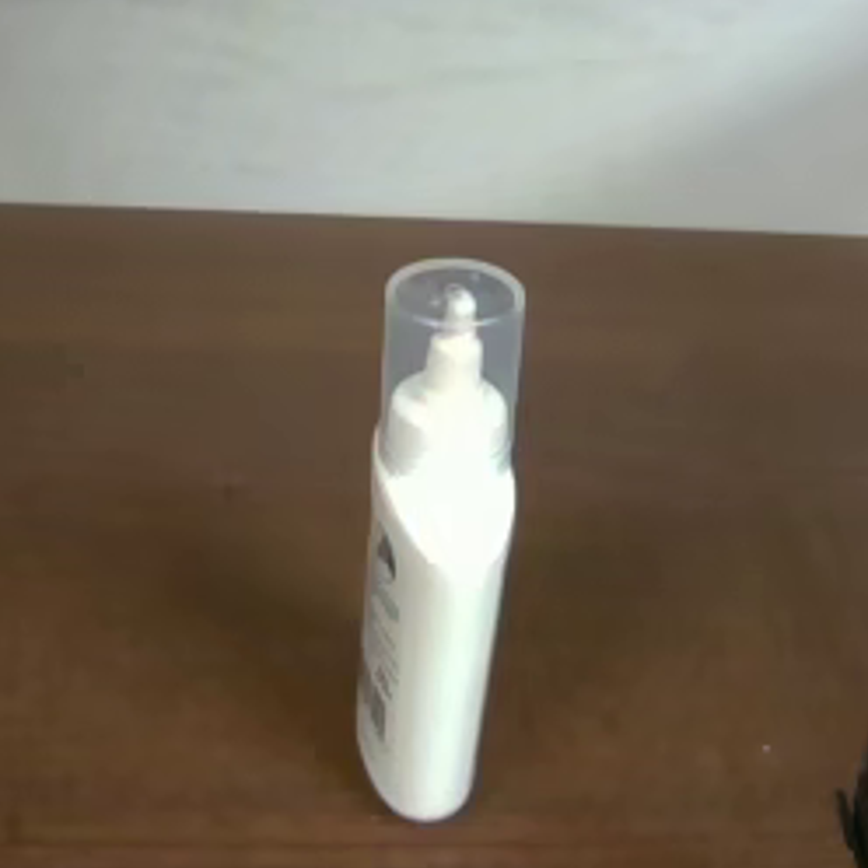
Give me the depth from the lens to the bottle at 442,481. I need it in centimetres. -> around 24.5 centimetres
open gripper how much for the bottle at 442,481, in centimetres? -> around 3.0 centimetres
